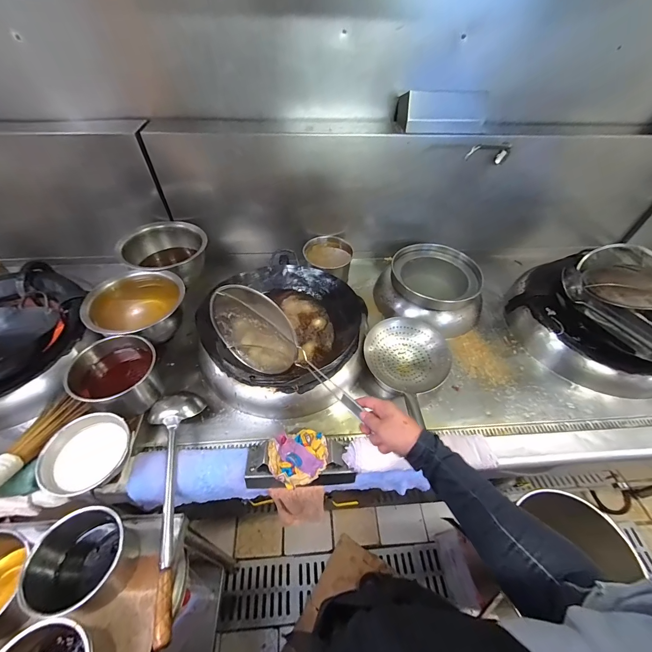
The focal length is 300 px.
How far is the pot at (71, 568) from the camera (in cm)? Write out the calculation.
Opposite edges: (25, 564), (136, 564)
True size ~ 21.1 cm
Size in the image = 136 - 25 = 111 px
Distance = focal length * true size / size in the image = 300 * 21.1 / 111 = 57.0 cm
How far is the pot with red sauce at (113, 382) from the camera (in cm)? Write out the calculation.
Opposite edges: (63, 386), (163, 386)
True size ~ 25.4 cm
Size in the image = 163 - 63 = 100 px
Distance = focal length * true size / size in the image = 300 * 25.4 / 100 = 76.2 cm
